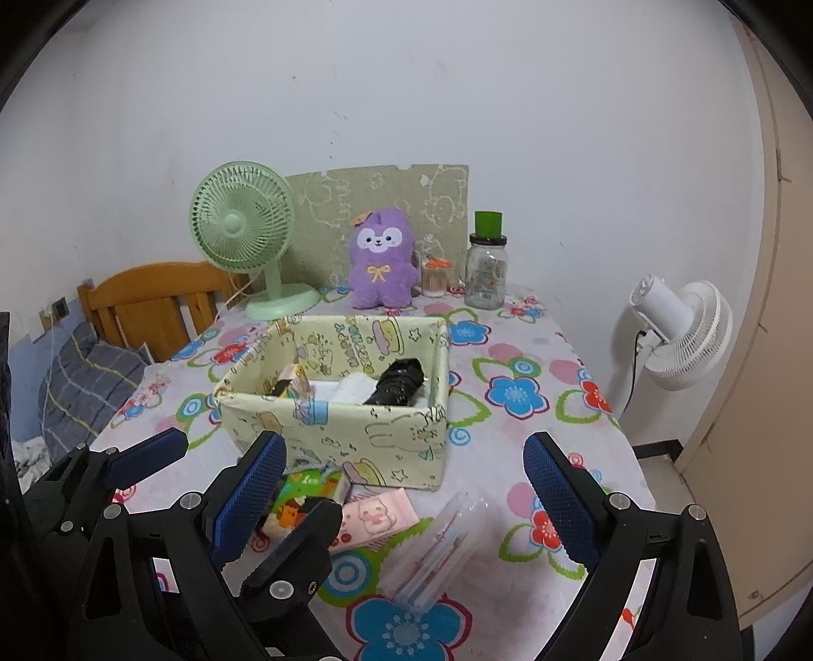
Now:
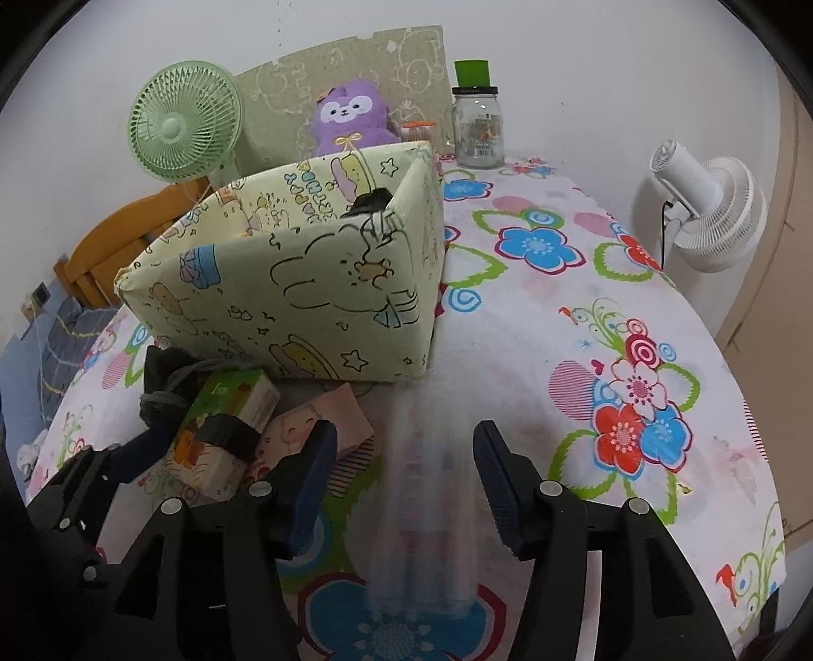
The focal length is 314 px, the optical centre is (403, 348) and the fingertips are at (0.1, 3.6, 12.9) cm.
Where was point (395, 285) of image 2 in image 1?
[435, 441]
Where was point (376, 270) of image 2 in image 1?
[428, 434]
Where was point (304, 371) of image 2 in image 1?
[361, 478]
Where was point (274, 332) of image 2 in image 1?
[352, 455]
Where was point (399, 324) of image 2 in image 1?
[432, 458]
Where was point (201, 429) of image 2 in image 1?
[304, 507]
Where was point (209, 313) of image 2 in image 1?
[304, 438]
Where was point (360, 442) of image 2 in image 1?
[408, 525]
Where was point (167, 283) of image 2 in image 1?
[278, 415]
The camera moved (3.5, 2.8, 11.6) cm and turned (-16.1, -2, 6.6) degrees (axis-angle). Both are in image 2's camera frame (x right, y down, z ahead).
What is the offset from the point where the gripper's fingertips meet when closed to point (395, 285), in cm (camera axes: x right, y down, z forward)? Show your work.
Match in image 1: (435, 441)
Lens distortion: too large to triangulate
Depth by eye ~ 12.0 cm
Right of the camera = (x - centre x) * depth / focal length = (395 - 403) * 12.0 / 314 = -0.3 cm
Down from the camera = (y - centre y) * depth / focal length = (285 - 348) * 12.0 / 314 = -2.4 cm
Offset = (right, down, depth) - fingertips = (-0.3, -2.4, 12.0) - (0.1, 3.6, 12.9) = (-0.4, -6.0, -0.9) cm
Would closing now pinch that exact spot? no
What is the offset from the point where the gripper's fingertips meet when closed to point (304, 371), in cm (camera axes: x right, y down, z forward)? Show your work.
Match in image 1: (361, 478)
Lens distortion: small
Without the rotation = (361, 478) rotated by (16.1, 2, -6.6) degrees = (384, 386)
Disparity in x = 384 - 304 = 80 px
Pixels from centre = 384 - 403 = -19 px
Depth = (focal length * move right - pixels from centre * move ahead) / disparity = (314 * 3.5 - (-19) * 11.6) / 80 = (1099 - (-220.4)) / 80 = 1319.4 / 80 = 16.5 cm
Right of the camera ~ -5.4 cm
Down from the camera ~ 1.3 cm
Offset = (right, down, depth) - fingertips = (-5.4, 1.3, 16.5) - (0.1, 3.6, 12.9) = (-5.5, -2.3, 3.6) cm
Would closing now pinch that exact spot? no
